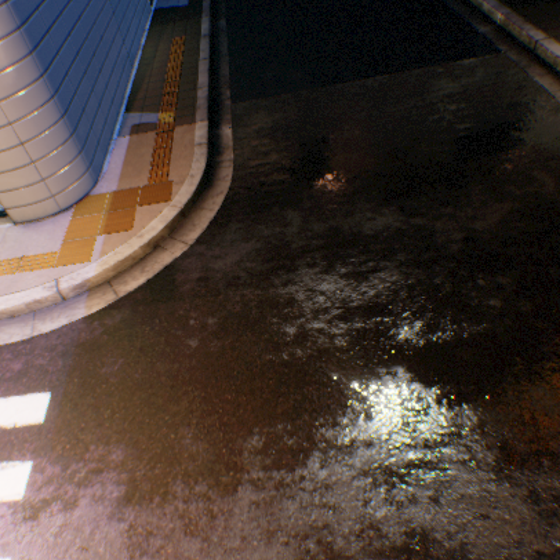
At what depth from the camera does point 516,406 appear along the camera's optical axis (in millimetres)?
3945

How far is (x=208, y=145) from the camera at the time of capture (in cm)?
712

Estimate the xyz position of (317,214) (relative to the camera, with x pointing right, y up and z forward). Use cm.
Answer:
(46, 86, 590)

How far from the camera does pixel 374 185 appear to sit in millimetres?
6175

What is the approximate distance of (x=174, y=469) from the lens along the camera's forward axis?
3.79m

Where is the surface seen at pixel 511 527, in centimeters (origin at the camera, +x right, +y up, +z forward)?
(163, -178, 334)

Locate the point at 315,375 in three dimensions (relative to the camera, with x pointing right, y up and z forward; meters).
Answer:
(0.31, -0.93, 4.30)

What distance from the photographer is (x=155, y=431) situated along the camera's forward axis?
13.3 feet

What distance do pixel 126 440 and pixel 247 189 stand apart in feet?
12.7

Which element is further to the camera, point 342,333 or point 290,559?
point 342,333

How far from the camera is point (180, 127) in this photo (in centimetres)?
752

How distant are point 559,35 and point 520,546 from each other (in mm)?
8183

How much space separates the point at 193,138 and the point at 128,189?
151 cm

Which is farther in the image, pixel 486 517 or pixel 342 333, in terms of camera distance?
pixel 342 333

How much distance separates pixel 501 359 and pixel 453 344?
411 mm

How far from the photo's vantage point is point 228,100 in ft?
27.7

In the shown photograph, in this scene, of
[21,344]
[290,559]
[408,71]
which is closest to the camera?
[290,559]

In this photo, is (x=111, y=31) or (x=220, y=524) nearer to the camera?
(x=220, y=524)

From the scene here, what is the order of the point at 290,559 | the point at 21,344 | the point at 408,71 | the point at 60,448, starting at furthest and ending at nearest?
the point at 408,71
the point at 21,344
the point at 60,448
the point at 290,559

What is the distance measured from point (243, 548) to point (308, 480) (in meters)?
0.72

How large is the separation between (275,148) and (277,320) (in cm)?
344

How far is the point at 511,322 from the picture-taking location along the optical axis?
14.8 feet

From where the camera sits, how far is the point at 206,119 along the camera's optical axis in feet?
24.9
